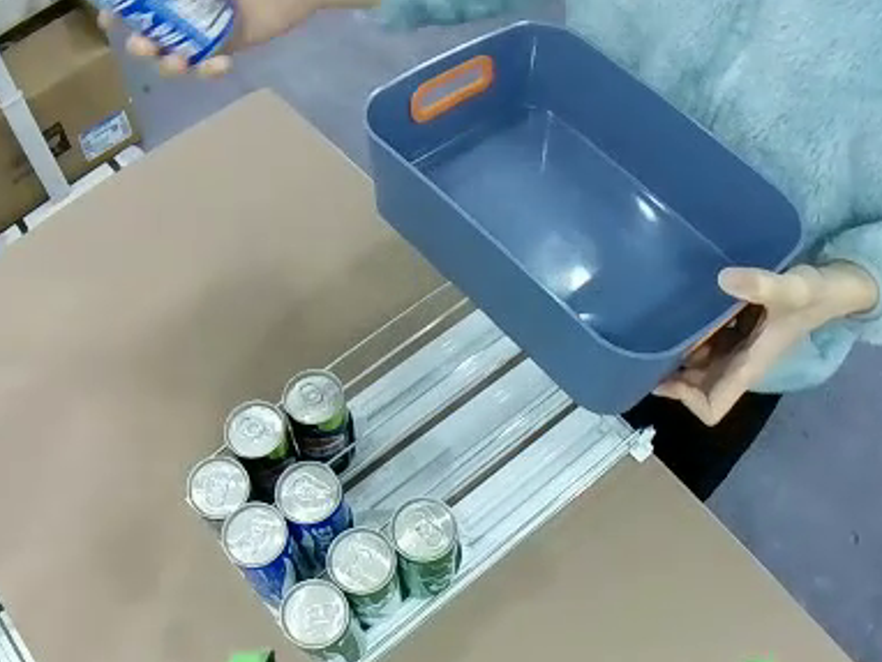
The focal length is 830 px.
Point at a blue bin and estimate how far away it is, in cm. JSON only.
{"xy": [580, 206], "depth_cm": 64.1}
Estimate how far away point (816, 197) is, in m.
0.587
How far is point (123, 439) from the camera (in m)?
0.787
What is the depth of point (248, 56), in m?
2.190
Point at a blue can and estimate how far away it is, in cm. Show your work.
Position in the image: (310, 492)
Endpoints: (290, 526), (345, 503)
Size in pixels = √((345 - 290)² + (526 - 503)²) = 60 px
Actual size ≈ 4.6 cm
Distance = focal length · actual size / size in pixels = 830 · 4.6 / 60 = 63.6 cm
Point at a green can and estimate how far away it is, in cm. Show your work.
Position in the image: (423, 529)
Endpoints: (397, 554), (458, 540)
Size in pixels = √((458 - 397)² + (554 - 540)²) = 63 px
Actual size ≈ 4.7 cm
Distance = focal length · actual size / size in pixels = 830 · 4.7 / 63 = 61.9 cm
